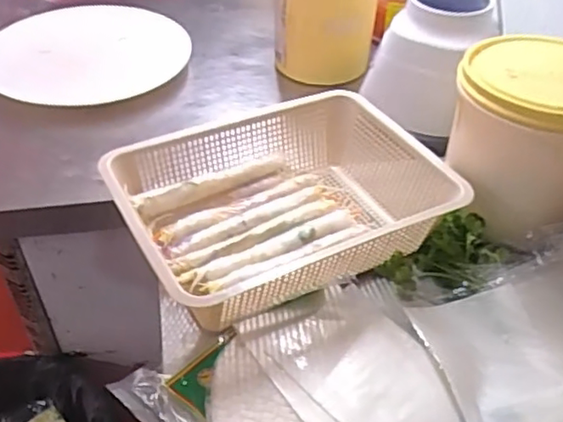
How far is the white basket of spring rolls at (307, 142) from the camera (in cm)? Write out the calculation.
Edge pixels: (140, 250), (417, 139)
True size ≈ 33.6 cm
Size in pixels = sqrt((417 - 140)^2 + (250 - 139)^2) = 298 px
Focal length ≈ 610 px
Depth = focal length * true size / size in pixels = 610 * 33.6 / 298 = 68.8 cm
